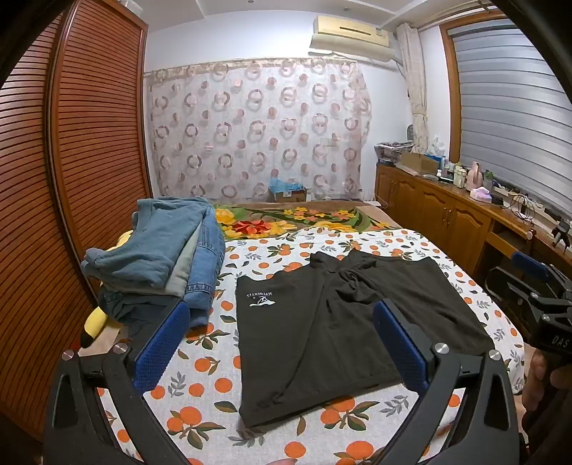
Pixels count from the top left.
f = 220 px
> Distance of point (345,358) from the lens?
~0.23 m.
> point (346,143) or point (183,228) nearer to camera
Point (183,228).
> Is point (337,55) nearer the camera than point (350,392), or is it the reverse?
Point (350,392).
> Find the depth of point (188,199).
~0.38 m.
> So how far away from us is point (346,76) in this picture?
~1.69 m.
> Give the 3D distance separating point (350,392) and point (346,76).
~2.42 m.
